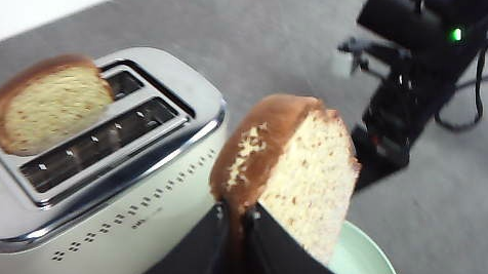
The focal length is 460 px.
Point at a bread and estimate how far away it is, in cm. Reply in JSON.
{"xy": [57, 98], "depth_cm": 41.0}
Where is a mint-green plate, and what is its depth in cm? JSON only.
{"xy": [358, 262], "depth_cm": 51.5}
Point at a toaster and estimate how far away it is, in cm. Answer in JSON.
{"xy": [64, 224], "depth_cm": 35.3}
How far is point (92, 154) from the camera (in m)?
0.40
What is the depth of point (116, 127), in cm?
42.4
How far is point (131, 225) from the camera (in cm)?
41.0
